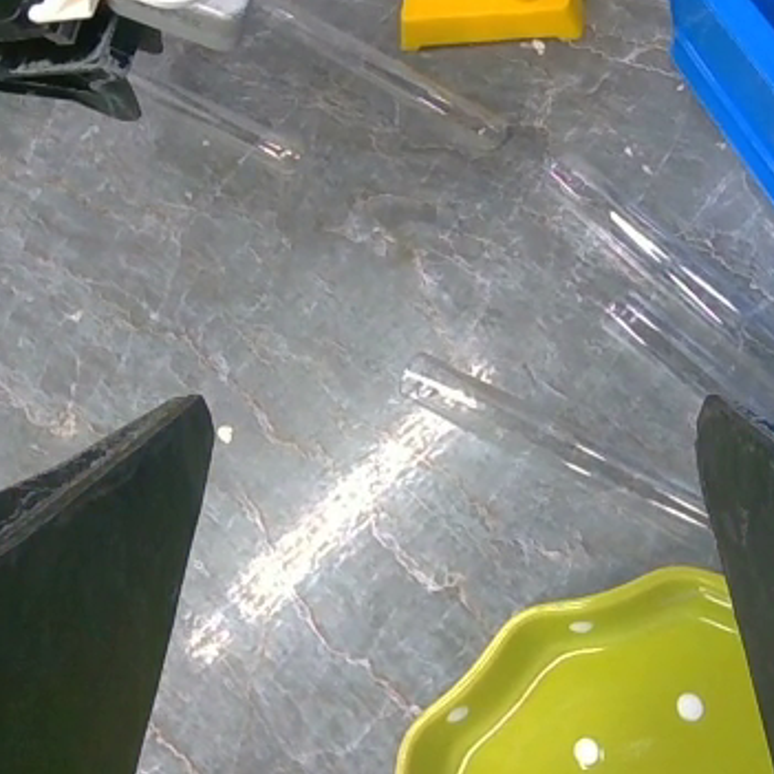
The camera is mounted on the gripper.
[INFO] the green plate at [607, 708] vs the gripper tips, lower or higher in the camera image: lower
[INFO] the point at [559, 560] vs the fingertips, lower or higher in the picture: lower
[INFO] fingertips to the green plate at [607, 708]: 16.3 cm
